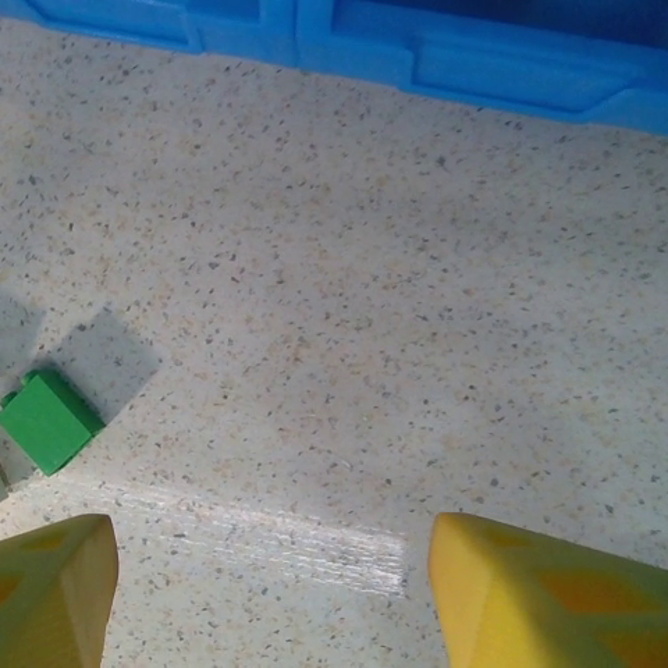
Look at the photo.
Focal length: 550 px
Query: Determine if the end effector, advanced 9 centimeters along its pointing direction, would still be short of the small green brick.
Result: Yes.
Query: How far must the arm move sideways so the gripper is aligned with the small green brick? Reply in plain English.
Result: Centering the tool tip on the small green brick calls for a sideways translation of 10.1 centimeters to the left.
